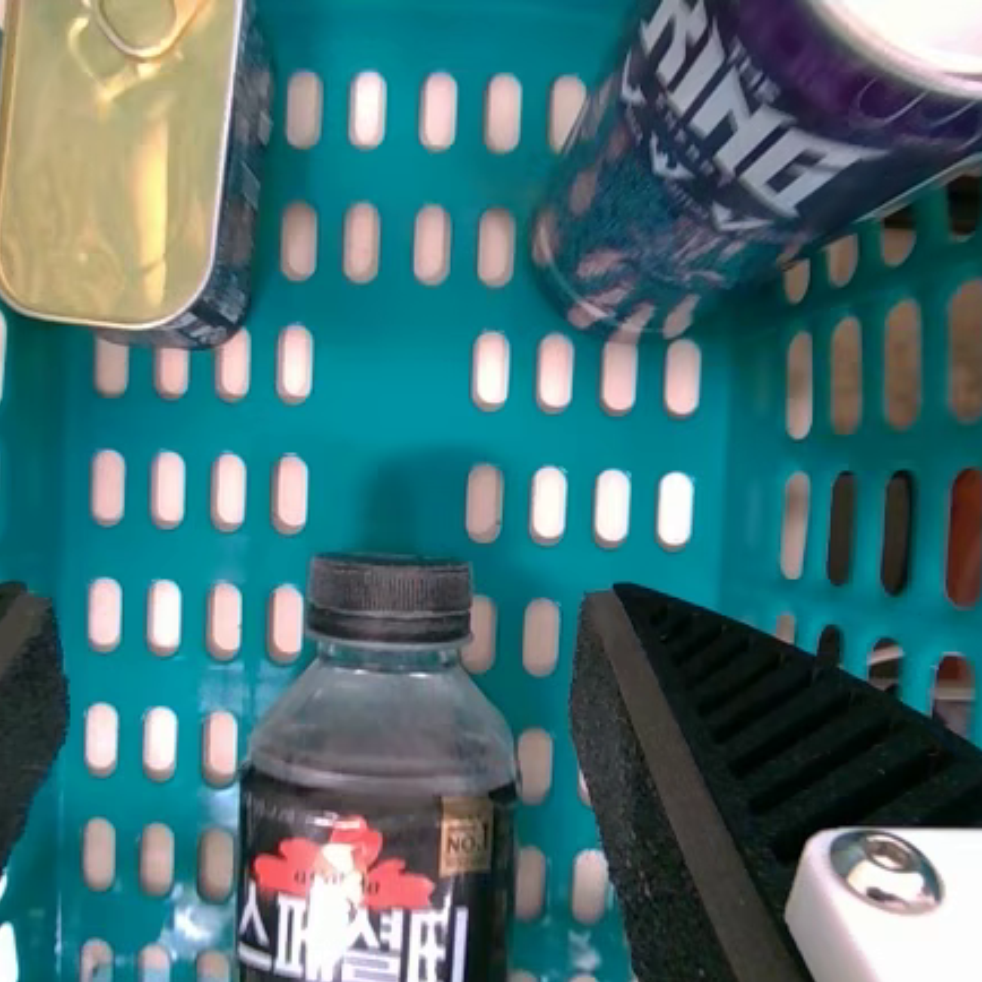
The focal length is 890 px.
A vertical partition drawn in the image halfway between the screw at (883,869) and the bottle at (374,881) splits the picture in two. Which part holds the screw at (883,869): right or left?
right

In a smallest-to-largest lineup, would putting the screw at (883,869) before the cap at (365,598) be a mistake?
no

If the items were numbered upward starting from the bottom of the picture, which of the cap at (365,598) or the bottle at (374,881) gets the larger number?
the cap

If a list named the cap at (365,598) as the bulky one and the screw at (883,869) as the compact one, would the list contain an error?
no

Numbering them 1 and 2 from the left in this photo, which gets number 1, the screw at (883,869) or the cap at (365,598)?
the cap

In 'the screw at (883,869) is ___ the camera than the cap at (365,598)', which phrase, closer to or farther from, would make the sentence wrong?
farther from

